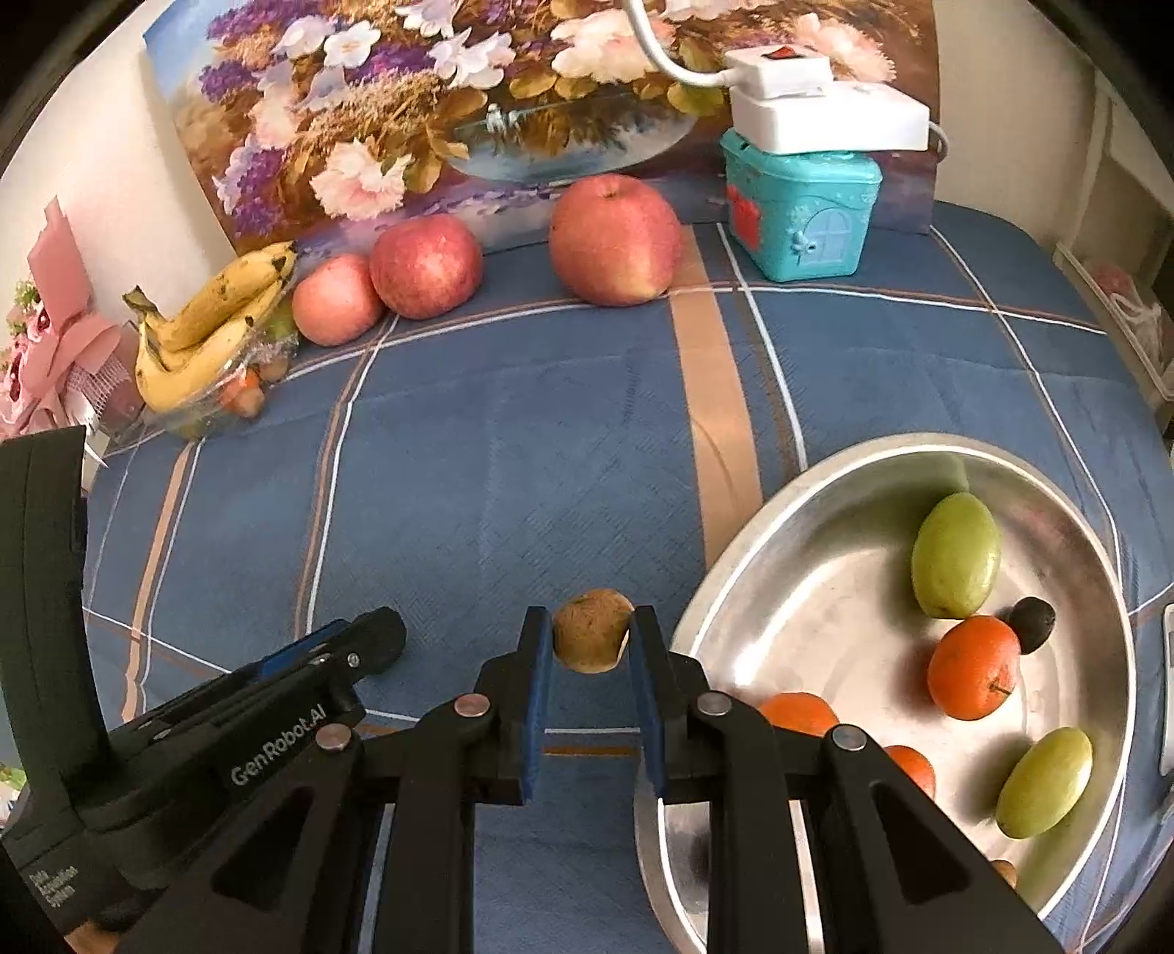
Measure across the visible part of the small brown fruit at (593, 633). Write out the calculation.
True span ≈ 2.5 cm
Edge pixels: (593, 589), (593, 674)
Span in pixels = 674 − 589 = 85 px
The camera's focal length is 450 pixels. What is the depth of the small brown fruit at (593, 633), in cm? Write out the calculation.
Depth = focal length × true span ÷ span in pixels = 450 × 2.5 ÷ 85 = 13.2 cm
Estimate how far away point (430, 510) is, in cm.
20.4
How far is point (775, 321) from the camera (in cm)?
21.1
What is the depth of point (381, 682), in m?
0.175
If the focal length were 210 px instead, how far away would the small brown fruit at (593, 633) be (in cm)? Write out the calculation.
Depth = focal length × true span ÷ span in pixels = 210 × 2.5 ÷ 85 = 6.2 cm
